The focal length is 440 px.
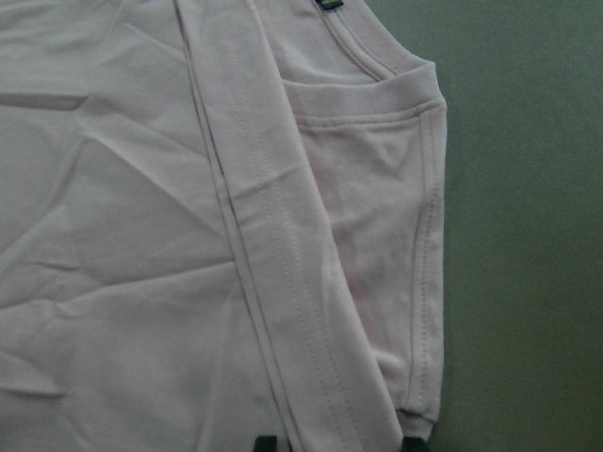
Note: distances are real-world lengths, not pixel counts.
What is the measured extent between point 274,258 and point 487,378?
9.2 centimetres

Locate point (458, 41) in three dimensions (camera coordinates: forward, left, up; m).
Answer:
(0.213, -0.076, 0.090)

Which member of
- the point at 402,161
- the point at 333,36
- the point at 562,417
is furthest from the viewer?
the point at 333,36

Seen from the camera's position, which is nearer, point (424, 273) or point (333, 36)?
point (424, 273)

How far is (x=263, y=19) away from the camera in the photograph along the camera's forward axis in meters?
0.22

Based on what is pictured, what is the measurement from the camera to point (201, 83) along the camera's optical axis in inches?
7.88

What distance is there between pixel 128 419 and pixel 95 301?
0.05 metres

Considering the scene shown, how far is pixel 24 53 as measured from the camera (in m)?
0.21

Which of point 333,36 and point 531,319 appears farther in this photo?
point 333,36

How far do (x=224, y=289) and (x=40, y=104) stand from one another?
0.12 meters

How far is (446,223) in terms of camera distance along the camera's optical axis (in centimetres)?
18.2

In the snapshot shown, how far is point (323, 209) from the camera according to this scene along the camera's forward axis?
18.0 cm

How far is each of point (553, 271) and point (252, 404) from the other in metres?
0.13

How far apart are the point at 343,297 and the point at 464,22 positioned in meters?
0.15

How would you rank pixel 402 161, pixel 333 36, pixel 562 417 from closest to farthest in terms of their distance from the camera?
pixel 562 417 → pixel 402 161 → pixel 333 36

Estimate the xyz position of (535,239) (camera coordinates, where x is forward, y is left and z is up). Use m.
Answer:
(0.180, -0.096, -0.006)

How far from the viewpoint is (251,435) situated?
154 mm

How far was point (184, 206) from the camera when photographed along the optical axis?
182 mm

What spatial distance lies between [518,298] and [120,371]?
155 millimetres

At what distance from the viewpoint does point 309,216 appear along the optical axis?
0.18 metres

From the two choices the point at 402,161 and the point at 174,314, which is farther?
the point at 402,161

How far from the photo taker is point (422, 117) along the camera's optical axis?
0.646 feet

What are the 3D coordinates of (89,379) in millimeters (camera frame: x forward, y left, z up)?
(159, 78, -57)
